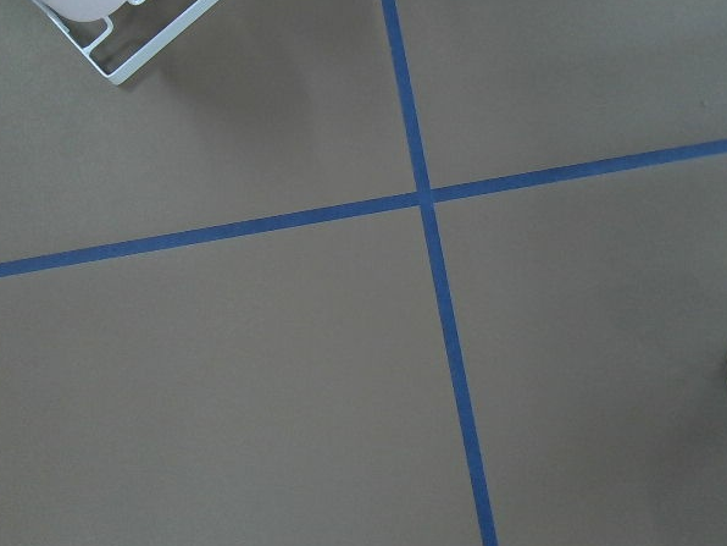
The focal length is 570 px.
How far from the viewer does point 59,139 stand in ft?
1.321

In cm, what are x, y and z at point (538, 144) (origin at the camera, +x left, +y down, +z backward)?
(-12.0, -8.8, -38.8)

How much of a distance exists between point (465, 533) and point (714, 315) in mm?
219

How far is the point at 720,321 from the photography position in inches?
14.71

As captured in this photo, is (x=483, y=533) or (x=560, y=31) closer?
(x=483, y=533)

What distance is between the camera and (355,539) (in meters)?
0.372

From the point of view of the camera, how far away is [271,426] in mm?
380

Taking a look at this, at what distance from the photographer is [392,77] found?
39.6cm

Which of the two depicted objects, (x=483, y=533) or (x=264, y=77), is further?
(x=264, y=77)

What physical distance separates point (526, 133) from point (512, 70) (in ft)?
0.151

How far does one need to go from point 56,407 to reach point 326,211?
0.740ft

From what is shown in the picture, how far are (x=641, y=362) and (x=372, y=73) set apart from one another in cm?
26.7

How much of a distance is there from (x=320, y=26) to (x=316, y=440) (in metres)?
0.286

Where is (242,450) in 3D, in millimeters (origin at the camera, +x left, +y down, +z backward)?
(81, 118, -380)

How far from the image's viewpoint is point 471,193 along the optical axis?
388 millimetres

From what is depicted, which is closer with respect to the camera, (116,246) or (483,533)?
(483,533)

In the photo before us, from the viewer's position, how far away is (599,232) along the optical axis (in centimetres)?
38.2

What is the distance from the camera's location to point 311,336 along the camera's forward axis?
384mm

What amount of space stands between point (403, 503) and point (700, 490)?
19.5cm

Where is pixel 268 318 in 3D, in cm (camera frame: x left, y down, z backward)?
(6.4, 3.1, -38.6)

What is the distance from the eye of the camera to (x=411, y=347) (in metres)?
0.381
